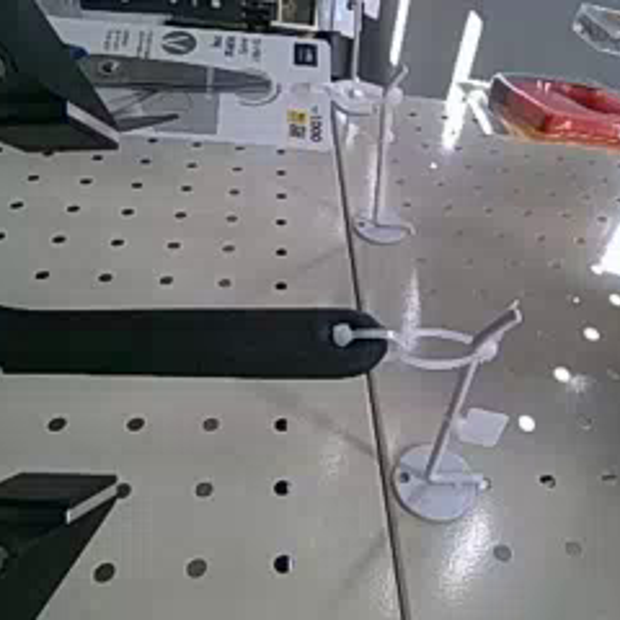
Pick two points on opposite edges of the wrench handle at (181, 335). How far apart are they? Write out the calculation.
True span ≈ 1.7 cm
Edges: (181, 377), (182, 312)
Span in the image = sqrt((182 - 181)^2 + (377 - 312)^2) = 65 px
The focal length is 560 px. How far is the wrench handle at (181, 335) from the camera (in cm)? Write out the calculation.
Distance = focal length * true span / span in the image = 560 * 1.7 / 65 = 14.6 cm
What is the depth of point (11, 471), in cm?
20.0
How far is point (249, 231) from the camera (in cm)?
32.4
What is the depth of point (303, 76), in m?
0.28
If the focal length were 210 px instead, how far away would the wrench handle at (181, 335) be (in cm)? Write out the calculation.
Distance = focal length * true span / span in the image = 210 * 1.7 / 65 = 5.5 cm
